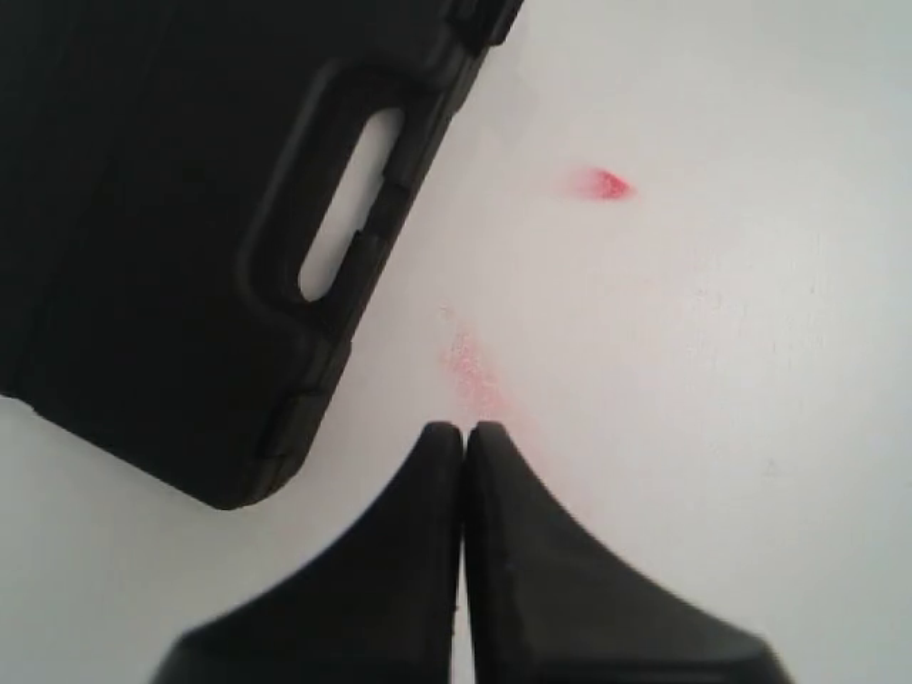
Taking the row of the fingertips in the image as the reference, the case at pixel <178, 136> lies above it.
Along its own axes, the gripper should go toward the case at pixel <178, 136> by 11.0 cm to the left and 4.2 cm up.
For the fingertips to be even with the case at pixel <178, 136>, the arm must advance 19.0 cm.
